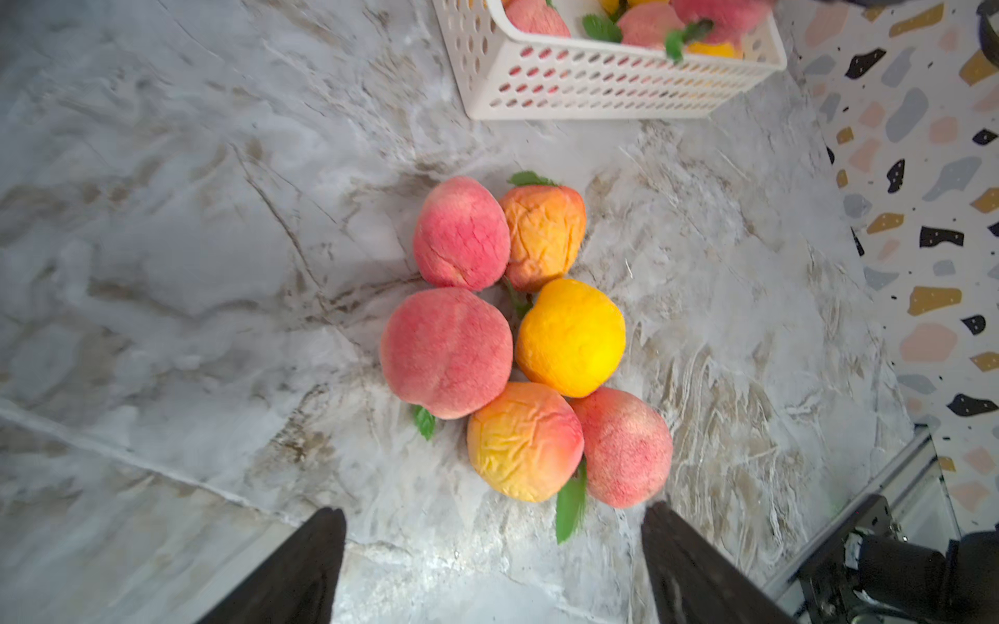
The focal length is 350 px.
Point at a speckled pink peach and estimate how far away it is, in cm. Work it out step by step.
Position in the image: (463, 232)
Edge pixels: (415, 227), (509, 238)
Span in the image = √((509 − 415)² + (238 − 227)²) = 95 px
Actual span ≈ 5.5 cm
Depth = focal length × actual span / span in the image = 350 × 5.5 / 95 = 20.3 cm
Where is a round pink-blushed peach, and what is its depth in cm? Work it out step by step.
Position in the image: (445, 349)
Edge pixels: (388, 323), (507, 379)
Span in the image = √((507 − 388)² + (379 − 323)²) = 132 px
Actual span ≈ 6.9 cm
Depth = focal length × actual span / span in the image = 350 × 6.9 / 132 = 18.3 cm
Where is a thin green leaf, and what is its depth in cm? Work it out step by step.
Position in the image: (601, 29)
Edge pixels: (583, 24), (622, 32)
Span in the image = √((622 − 583)² + (32 − 24)²) = 40 px
Actual span ≈ 3.7 cm
Depth = focal length × actual span / span in the image = 350 × 3.7 / 40 = 32.4 cm
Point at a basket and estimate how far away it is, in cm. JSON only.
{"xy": [525, 76], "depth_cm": 24.0}
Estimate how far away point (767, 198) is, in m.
0.450
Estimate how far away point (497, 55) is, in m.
0.216
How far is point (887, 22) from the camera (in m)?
0.510
